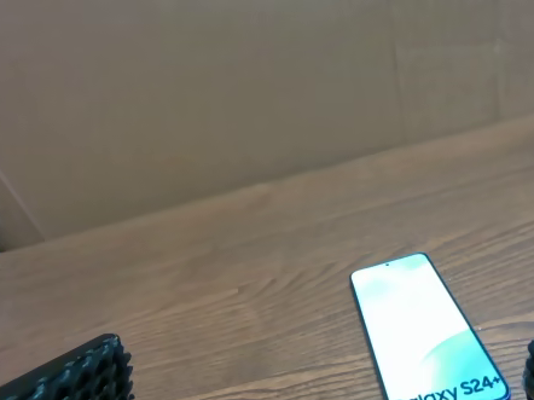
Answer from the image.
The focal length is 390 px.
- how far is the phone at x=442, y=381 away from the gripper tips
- About 193 millimetres
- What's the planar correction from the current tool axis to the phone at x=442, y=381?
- 83 millimetres right, then 135 millimetres down
